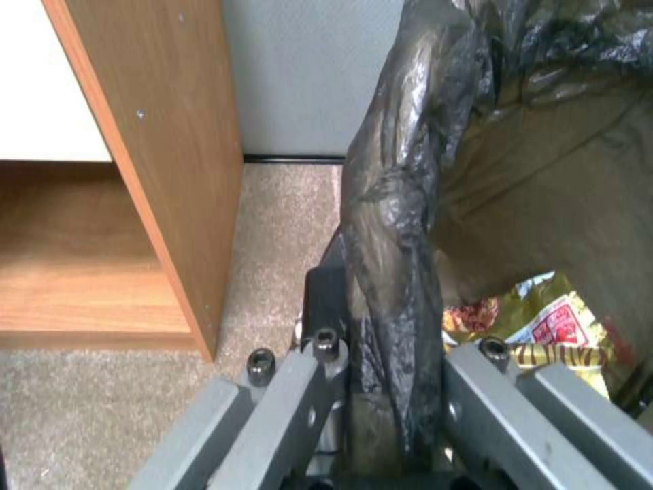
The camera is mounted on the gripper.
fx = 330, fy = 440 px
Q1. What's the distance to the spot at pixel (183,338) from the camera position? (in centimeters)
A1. Approx. 50.0 cm

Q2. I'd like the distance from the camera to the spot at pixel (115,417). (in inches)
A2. Approx. 18.2 in

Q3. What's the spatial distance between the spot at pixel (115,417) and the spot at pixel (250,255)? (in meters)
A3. Approx. 0.267 m

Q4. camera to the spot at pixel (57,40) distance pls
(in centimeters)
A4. Approx. 22.4 cm

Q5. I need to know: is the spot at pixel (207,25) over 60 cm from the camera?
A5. No

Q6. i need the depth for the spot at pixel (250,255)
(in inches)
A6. Approx. 23.4 in

